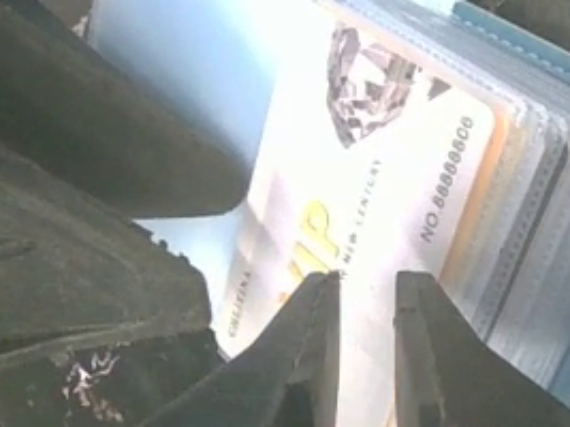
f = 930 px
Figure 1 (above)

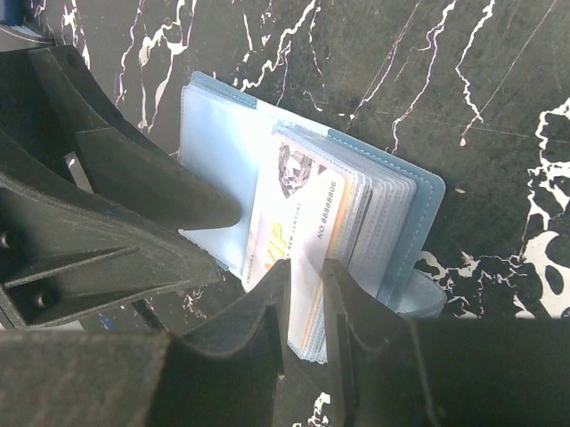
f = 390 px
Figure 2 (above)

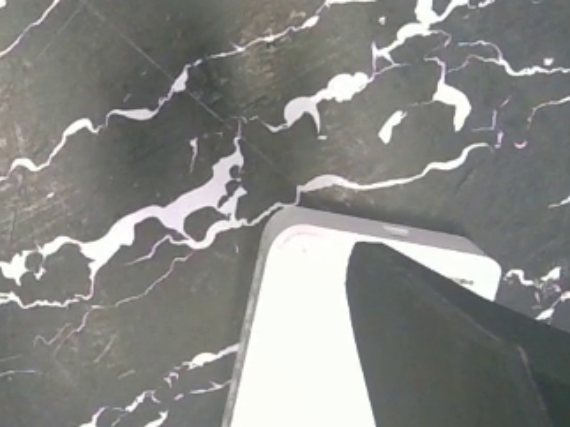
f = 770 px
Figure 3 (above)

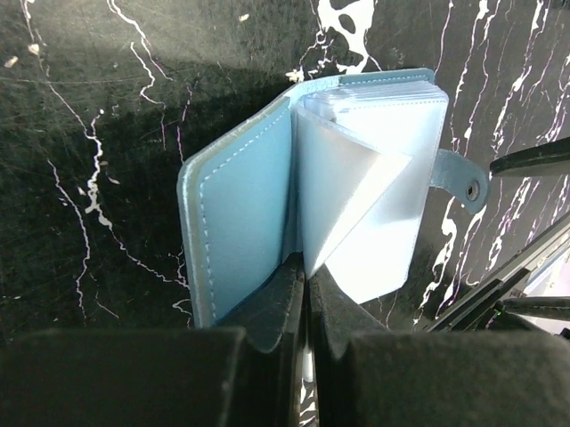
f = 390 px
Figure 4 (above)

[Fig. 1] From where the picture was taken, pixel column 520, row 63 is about 16.8 centimetres away.
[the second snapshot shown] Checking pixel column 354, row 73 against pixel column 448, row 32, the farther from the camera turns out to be pixel column 354, row 73.
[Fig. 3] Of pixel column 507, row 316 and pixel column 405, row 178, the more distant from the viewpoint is pixel column 405, row 178.
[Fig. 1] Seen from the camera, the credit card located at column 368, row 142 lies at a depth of 16.7 centimetres.
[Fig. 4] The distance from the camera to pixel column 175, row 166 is 12.1 centimetres.
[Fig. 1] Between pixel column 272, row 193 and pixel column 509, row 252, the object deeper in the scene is pixel column 272, row 193.
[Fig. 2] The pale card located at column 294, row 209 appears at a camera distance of 16.4 centimetres.
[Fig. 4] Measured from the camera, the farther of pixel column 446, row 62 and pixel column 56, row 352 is pixel column 446, row 62.
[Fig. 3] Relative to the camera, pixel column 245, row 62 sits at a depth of 24.2 centimetres.
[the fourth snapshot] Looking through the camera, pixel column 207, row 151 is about 9.1 centimetres away.
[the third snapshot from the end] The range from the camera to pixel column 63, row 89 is 18.5 centimetres.
